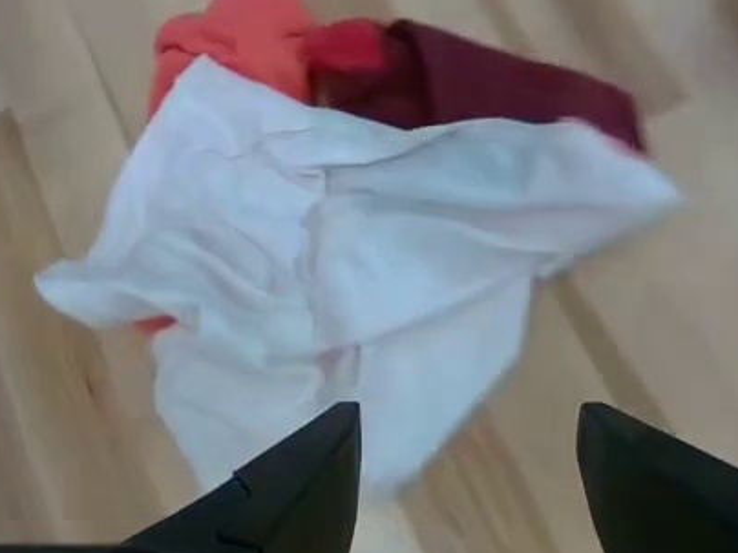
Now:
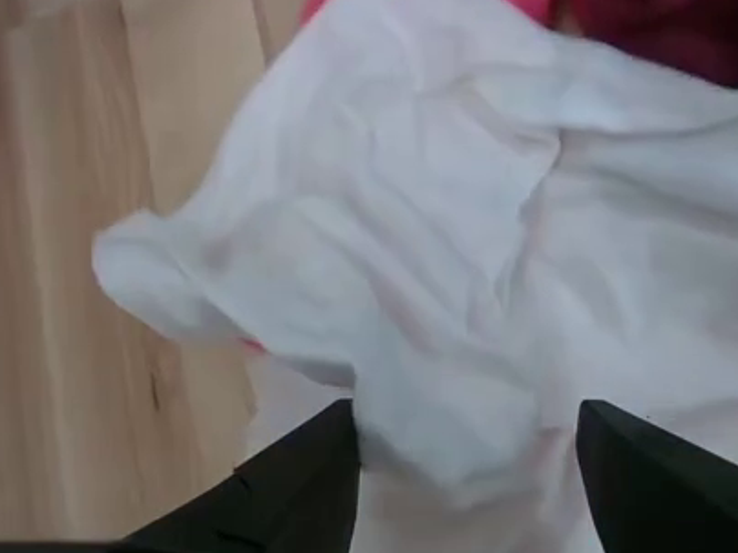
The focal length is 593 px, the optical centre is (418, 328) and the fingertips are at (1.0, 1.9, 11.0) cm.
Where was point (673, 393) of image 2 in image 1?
[409, 309]
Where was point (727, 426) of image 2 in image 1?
[443, 323]
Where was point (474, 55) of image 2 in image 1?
[264, 128]
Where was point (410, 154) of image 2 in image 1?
[231, 196]
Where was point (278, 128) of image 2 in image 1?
[143, 192]
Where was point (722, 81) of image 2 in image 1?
[405, 124]
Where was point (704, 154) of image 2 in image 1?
[405, 169]
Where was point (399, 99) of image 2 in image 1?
[221, 162]
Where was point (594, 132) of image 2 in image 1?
[342, 166]
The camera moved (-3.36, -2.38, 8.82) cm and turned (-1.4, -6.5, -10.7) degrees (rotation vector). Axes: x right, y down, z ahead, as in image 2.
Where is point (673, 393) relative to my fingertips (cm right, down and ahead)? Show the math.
Same point in image 1: (409, 309)
Lens distortion: small
Without the rotation = (409, 309) rotated by (1.4, 6.5, 10.7) degrees = (481, 299)
Parallax in x = 481 − 673 = -192 px
Pixels from centre = 481 − 418 = 63 px
Depth = (focal length × move right − pixels from centre × move ahead) / parallax = (593 × (-3.36) − 63 × 8.82) / (-192) = (-1992.48 − 555.66) / (-192) = -2548.14 / (-192) = 13.3 cm
Right of the camera = (x − centre x) × depth / focal length = (673 − 418) × 13.3 / 593 = 5.7 cm
Down from the camera = (y − centre y) × depth / focal length = (393 − 328) × 13.3 / 593 = 1.5 cm
Offset = (right, down, depth) − fingertips = (5.7, 1.5, 13.3) − (1.0, 1.9, 11.0) = (4.7, -0.4, 2.3) cm
Would the fingertips close on that exact spot? no
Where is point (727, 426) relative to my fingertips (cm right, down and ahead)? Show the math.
Same point in image 1: (443, 323)
Lens distortion: small
Without the rotation = (443, 323) rotated by (1.4, 6.5, 10.7) degrees = (513, 320)
Parallax in x = 513 − 727 = -214 px
Pixels from centre = 513 − 418 = 95 px
Depth = (focal length × move right − pixels from centre × move ahead) / parallax = (593 × (-3.36) − 95 × 8.82) / (-214) = (-1992.48 − 837.9) / (-214) = -2830.38 / (-214) = 13.2 cm
Right of the camera = (x − centre x) × depth / focal length = (727 − 418) × 13.2 / 593 = 6.9 cm
Down from the camera = (y − centre y) × depth / focal length = (426 − 328) × 13.2 / 593 = 2.2 cm
Offset = (right, down, depth) − fingertips = (6.9, 2.2, 13.2) − (1.0, 1.9, 11.0) = (5.9, 0.3, 2.2) cm
Would the fingertips close on that exact spot? no
